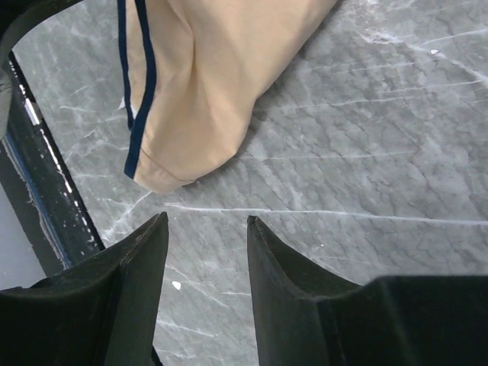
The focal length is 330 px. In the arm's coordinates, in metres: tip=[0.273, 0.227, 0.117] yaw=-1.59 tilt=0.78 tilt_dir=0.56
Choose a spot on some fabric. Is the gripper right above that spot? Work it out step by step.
Fabric: at (208, 49)
Going straight down, the gripper lands at: (281, 175)
Error right in the picture ≈ -0.050 m
Error up in the picture ≈ 0.087 m
Picture right, in the arm's axes = (cos(yaw), sin(yaw)) = (cos(-1.59), sin(-1.59)) = (-0.019, -1.000)
Picture up, in the arm's axes = (-sin(yaw), cos(yaw)) = (1.000, -0.019)
Move = error right × picture right + error up × picture up = -0.050 × (-0.019, -1.000) + 0.087 × (1.000, -0.019) = (0.088, 0.048) m
Target = tip + move = (0.273, 0.227) + (0.088, 0.048) = (0.361, 0.275) m
Distance to move = √(0.088² + 0.048²) = 0.100 m
Lined up (within 0.02 m)? 0.100 ≥ 0.02, so no
